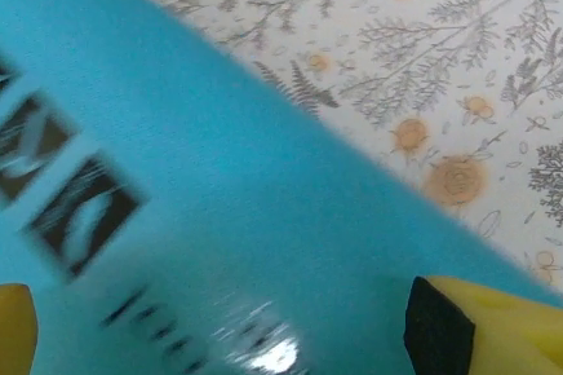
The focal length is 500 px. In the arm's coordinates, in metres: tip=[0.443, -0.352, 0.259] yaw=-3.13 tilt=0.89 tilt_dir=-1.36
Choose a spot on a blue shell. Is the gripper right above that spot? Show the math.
Blue shell: pixel (119, 237)
Spot straight below the gripper: (244, 310)
Error right in the picture ≈ -0.030 m
Error up in the picture ≈ 0.017 m
Picture right, in the arm's axes = (cos(yaw), sin(yaw)) = (cos(-3.13), sin(-3.13)) = (-1.000, -0.012)
Picture up, in the arm's axes = (-sin(yaw), cos(yaw)) = (0.012, -1.000)
Move = error right × picture right + error up × picture up = -0.030 × (-1.000, -0.012) + 0.017 × (0.012, -1.000) = (0.030, -0.017) m
Target = tip + move = (0.443, -0.352) + (0.030, -0.017) = (0.473, -0.369) m
Distance to move = √(0.030² + (-0.017)²) = 0.034 m
Lined up (within 0.02 m)? 0.034 ≥ 0.02, so no
